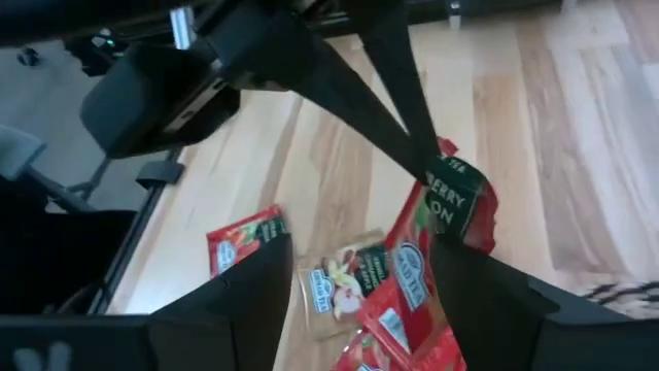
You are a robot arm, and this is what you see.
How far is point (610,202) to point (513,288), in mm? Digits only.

225

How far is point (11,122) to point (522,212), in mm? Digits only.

3295

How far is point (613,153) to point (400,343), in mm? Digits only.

212

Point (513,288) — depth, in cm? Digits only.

6.8

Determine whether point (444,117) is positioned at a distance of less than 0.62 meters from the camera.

Yes

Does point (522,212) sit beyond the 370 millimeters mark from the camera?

No

